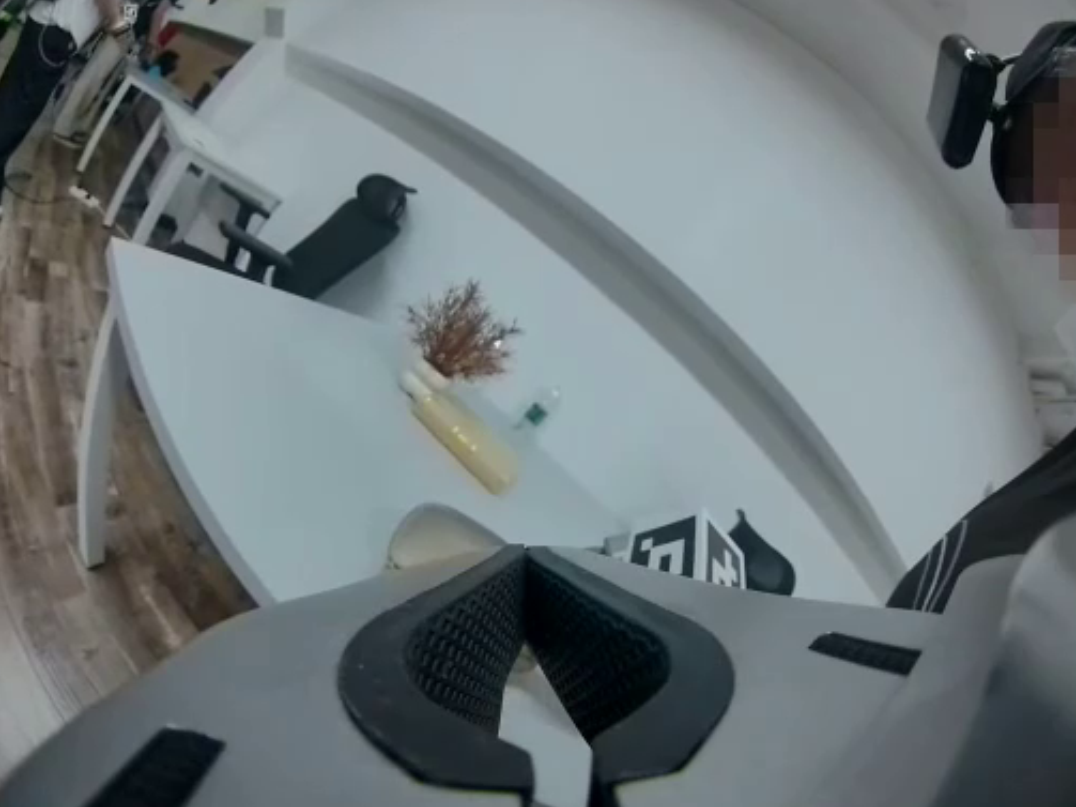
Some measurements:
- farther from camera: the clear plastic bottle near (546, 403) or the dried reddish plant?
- the clear plastic bottle
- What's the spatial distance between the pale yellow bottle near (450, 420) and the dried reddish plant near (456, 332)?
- 16.6 centimeters
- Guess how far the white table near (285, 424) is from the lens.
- 30.8 centimeters
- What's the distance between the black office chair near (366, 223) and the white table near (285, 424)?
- 107.7 centimeters
